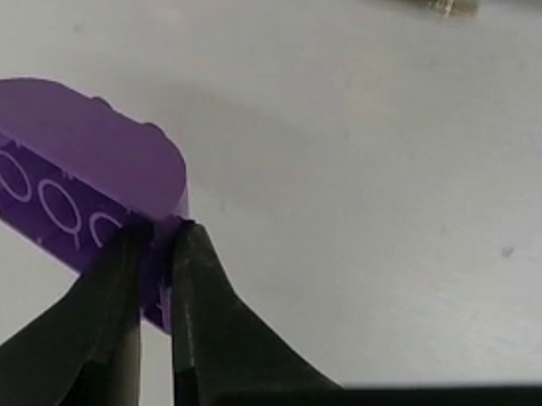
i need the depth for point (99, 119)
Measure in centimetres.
15.9 cm
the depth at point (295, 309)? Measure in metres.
0.310 m
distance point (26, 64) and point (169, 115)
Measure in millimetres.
69 mm
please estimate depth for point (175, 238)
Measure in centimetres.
13.7 cm
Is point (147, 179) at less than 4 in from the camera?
No
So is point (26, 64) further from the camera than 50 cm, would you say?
No
